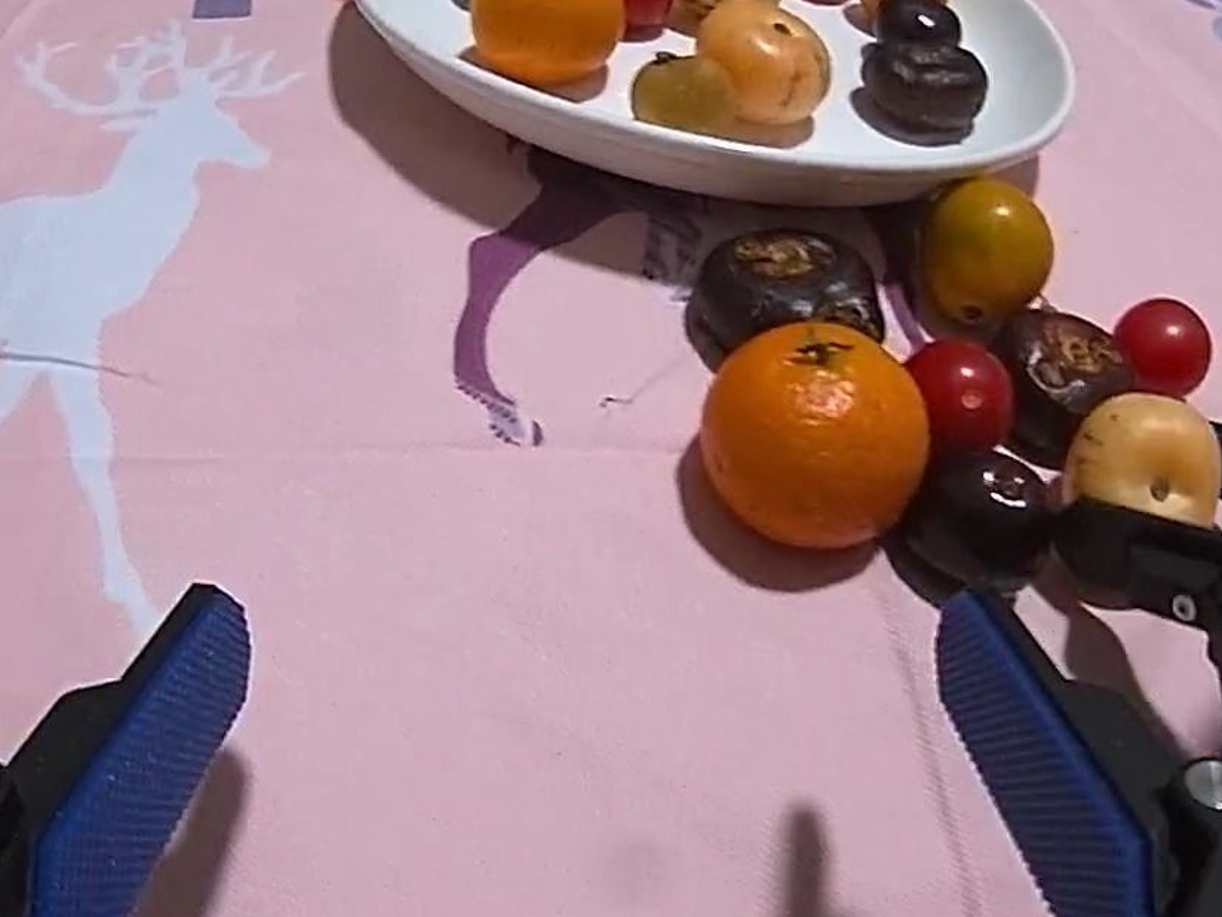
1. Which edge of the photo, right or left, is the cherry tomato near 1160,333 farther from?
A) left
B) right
A) left
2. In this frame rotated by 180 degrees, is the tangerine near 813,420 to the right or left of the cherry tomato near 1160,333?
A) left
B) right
B) right
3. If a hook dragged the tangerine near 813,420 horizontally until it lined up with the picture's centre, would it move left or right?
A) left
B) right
A) left
